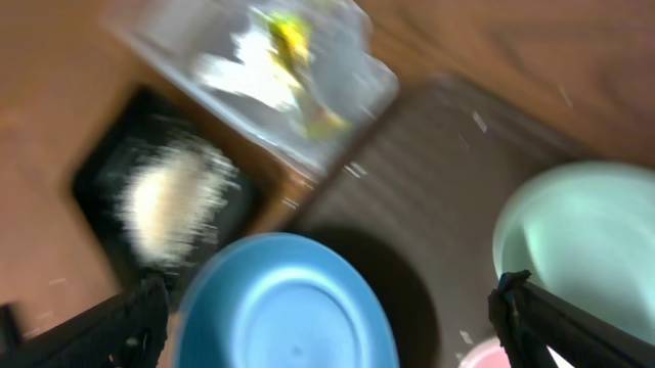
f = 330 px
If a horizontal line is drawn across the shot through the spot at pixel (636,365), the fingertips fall above it.
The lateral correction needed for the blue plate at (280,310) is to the left.
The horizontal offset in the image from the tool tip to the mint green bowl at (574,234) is 185 mm right.
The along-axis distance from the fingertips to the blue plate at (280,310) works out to 170 mm.
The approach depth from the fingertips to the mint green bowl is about 136 mm.
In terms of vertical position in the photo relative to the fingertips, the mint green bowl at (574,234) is further up.
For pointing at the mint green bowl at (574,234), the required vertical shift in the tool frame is down.
